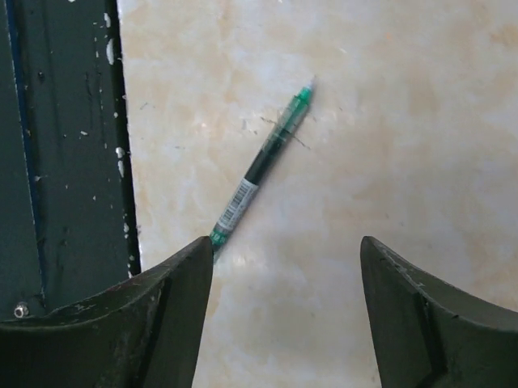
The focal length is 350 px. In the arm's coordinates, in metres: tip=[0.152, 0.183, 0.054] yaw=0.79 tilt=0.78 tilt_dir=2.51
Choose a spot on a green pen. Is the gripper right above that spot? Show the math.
Green pen: at (295, 112)
Where the gripper would land: (300, 224)
Offset right in the picture ≈ -0.003 m
Offset up in the picture ≈ 0.062 m
Picture right, in the arm's axes = (cos(yaw), sin(yaw)) = (cos(0.79), sin(0.79)) = (0.704, 0.710)
Picture up, in the arm's axes = (-sin(yaw), cos(yaw)) = (-0.710, 0.704)
Move = offset right * picture right + offset up * picture up = -0.003 * (0.704, 0.710) + 0.062 * (-0.710, 0.704) = (-0.046, 0.042) m
Goal = tip + move = (0.152, 0.183) + (-0.046, 0.042) = (0.106, 0.225) m
Length of the move = sqrt((-0.046)^2 + 0.042^2) = 0.062 m
Lined up (within 0.02 m)? 0.062 >= 0.02, so no
